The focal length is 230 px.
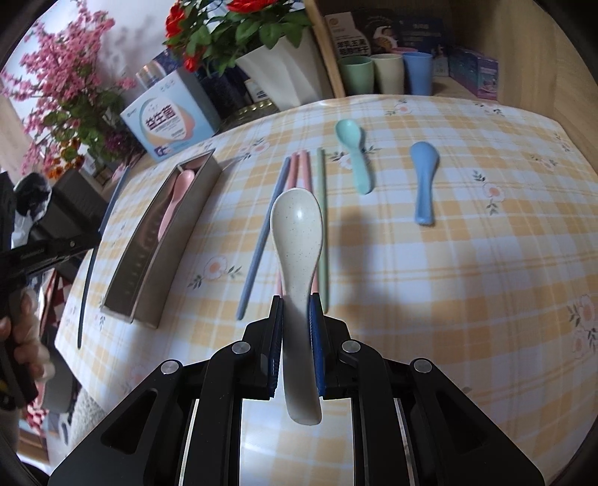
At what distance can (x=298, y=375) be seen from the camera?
3.92 inches

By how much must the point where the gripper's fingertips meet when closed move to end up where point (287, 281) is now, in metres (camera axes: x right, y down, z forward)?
(-0.005, -0.018, 0.002)

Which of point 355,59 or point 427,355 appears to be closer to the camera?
point 427,355

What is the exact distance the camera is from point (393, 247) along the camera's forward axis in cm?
18.8

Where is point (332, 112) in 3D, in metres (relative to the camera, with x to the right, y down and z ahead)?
(0.067, -0.240, 0.355)

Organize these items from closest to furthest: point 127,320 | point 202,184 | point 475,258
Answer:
point 475,258
point 127,320
point 202,184

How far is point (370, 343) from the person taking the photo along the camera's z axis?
151mm

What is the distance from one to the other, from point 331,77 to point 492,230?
362 millimetres

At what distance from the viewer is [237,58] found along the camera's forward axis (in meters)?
0.32

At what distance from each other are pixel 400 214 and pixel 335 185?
8.3cm

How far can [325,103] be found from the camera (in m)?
0.38

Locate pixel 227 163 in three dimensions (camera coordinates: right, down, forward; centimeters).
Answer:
(-11.9, -14.9, 37.6)

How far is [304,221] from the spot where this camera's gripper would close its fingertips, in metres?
0.06

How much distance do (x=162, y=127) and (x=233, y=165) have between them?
1.350 feet

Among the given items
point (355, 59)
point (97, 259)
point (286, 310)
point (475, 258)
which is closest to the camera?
point (286, 310)

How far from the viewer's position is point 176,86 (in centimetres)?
43.1

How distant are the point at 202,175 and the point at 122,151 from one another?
90.0cm

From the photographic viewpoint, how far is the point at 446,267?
0.527 feet

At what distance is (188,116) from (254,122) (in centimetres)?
23.4

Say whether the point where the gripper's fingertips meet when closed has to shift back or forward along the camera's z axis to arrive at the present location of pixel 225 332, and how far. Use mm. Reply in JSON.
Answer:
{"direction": "forward", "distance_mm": 63}

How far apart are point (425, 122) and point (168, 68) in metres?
0.71

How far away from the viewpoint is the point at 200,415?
4.4 cm

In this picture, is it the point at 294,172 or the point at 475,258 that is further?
the point at 294,172

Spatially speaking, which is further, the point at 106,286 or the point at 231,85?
the point at 231,85

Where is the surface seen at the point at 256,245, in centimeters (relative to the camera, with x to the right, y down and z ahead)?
(-3.9, -0.3, 23.9)

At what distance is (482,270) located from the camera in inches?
5.72

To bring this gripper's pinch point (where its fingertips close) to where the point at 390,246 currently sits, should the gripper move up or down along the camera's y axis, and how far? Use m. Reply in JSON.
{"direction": "up", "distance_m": 0.039}
